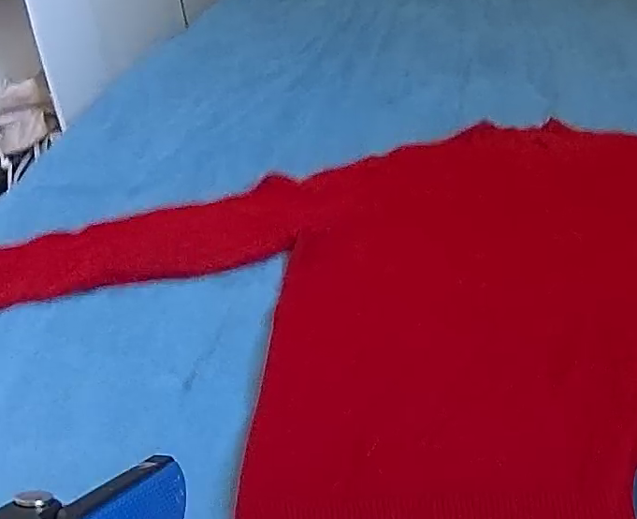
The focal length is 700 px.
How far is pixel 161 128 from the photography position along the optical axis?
901mm

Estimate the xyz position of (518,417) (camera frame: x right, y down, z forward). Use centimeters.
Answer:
(12.4, 9.9, 41.4)

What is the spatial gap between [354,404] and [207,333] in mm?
148

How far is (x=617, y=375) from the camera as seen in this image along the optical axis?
1.398 ft

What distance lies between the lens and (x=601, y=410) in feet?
1.324

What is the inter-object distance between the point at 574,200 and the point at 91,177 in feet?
1.802

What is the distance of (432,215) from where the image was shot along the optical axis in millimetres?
627

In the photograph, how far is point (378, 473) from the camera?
0.398m

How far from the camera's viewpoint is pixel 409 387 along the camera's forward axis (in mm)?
454

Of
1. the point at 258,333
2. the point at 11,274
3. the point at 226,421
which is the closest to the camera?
the point at 226,421

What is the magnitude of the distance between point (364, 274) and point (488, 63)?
52.1 centimetres

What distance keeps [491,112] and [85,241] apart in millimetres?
483

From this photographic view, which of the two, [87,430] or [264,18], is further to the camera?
[264,18]

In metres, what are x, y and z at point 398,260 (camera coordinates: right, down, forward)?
(0.066, 0.001, 0.574)

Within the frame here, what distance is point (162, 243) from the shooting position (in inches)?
25.89

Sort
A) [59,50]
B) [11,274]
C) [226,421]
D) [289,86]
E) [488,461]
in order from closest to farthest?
[488,461] → [226,421] → [11,274] → [289,86] → [59,50]

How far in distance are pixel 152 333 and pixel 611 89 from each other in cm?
63.9

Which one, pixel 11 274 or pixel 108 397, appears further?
pixel 11 274

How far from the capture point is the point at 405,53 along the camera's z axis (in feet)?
3.346

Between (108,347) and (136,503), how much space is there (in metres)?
0.448

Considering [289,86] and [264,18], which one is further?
[264,18]

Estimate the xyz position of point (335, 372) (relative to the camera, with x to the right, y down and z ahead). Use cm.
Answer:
(1.1, 7.8, 47.9)

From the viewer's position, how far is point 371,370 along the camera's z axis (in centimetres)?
47.2
